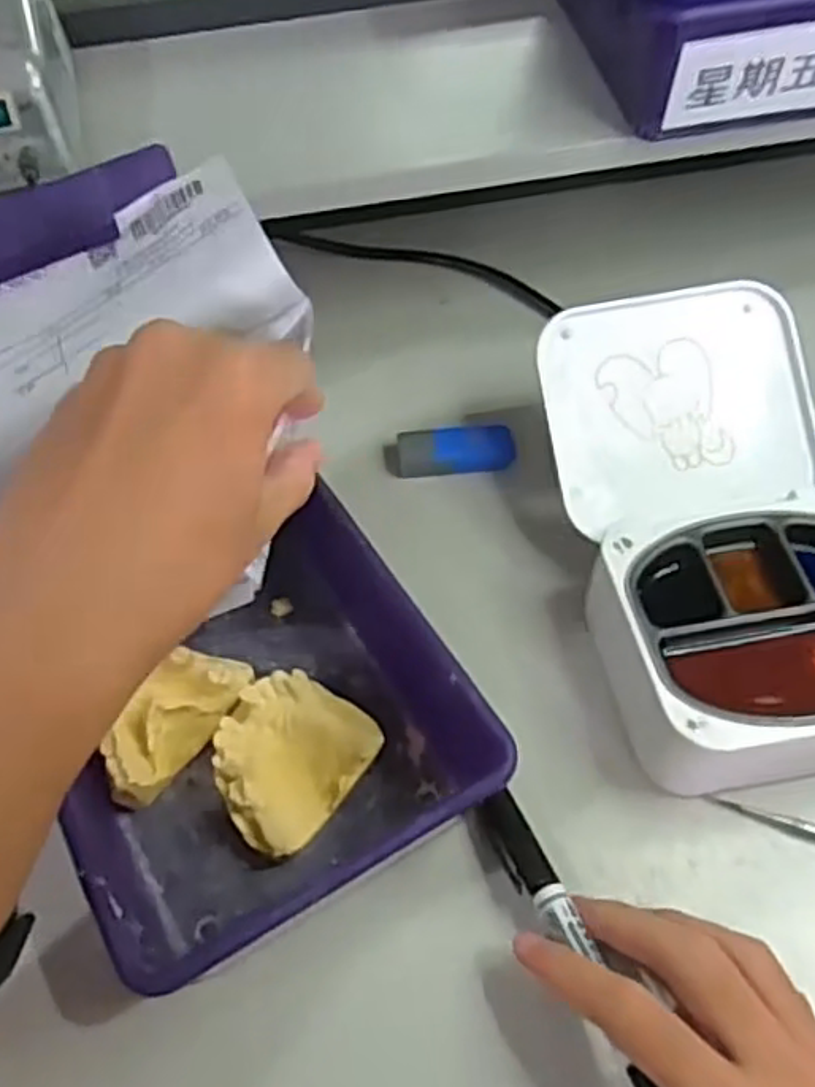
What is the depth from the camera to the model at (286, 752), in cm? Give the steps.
Edges: (355, 705), (248, 847)
True size across the line of sight: about 7.4 cm
Apparent size = sqrt((355 - 248)^2 + (847 - 705)^2) = 178 px
Focal length: about 920 px
Depth = focal length * true size / apparent size = 920 * 7.4 / 178 = 38.2 cm
